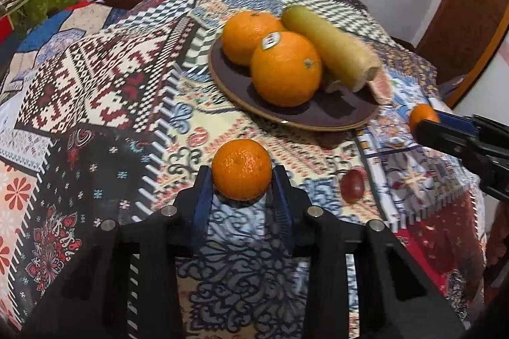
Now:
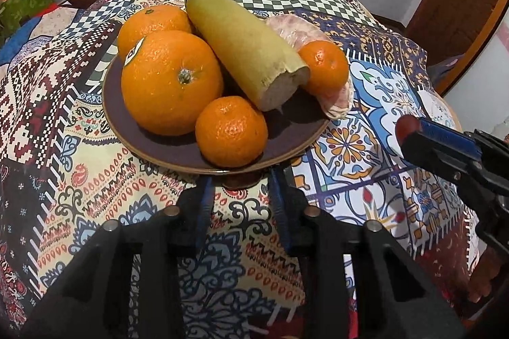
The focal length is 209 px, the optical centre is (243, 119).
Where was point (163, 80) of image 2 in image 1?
[297, 64]
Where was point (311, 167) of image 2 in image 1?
[370, 136]
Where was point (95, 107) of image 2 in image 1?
[199, 84]
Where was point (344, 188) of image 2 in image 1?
[391, 151]
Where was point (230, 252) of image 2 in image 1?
[331, 191]
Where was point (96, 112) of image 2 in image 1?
[202, 88]
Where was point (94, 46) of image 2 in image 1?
[182, 35]
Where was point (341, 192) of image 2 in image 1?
[390, 153]
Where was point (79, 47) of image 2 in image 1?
[168, 33]
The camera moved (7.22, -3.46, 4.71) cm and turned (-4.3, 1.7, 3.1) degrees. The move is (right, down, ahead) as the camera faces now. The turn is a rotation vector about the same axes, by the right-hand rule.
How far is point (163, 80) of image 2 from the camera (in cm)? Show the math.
Same point in image 1: (297, 64)
Lens distortion: small
Without the rotation = (297, 64) rotated by (4.3, -1.7, -3.1) degrees = (288, 45)
Shift in x = 288 − 163 = 125 px
Pixels from centre = 288 − 243 = 45 px
Depth = (focal length × move right − pixels from centre × move ahead) / shift = (209 × 7.22 − 45 × 4.71) / 125 = (1508.98 − 211.95) / 125 = 1297.03 / 125 = 10.4 cm
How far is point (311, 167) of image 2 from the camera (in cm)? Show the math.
Same point in image 1: (370, 136)
Lens distortion: too large to triangulate
Depth ≈ 13.0 cm
